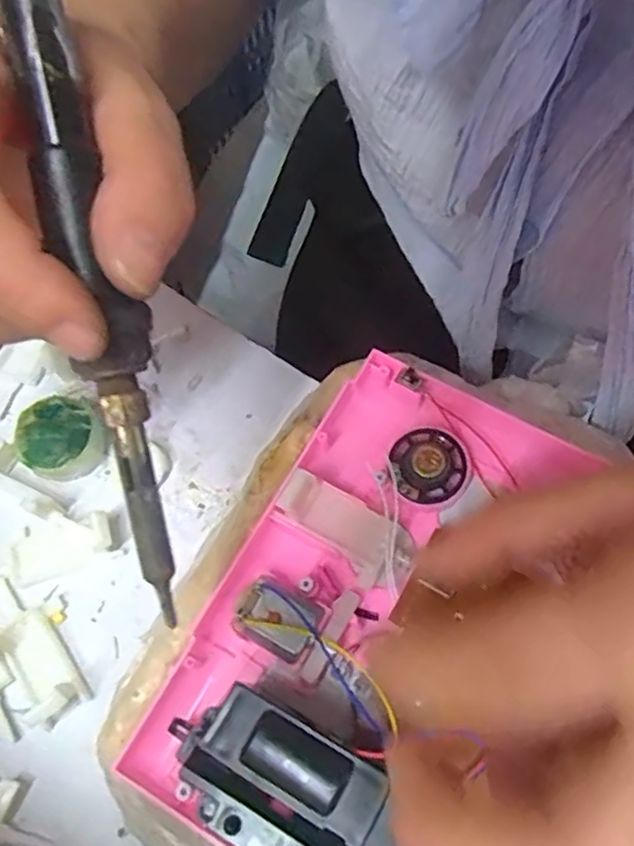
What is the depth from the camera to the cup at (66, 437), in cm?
27.7
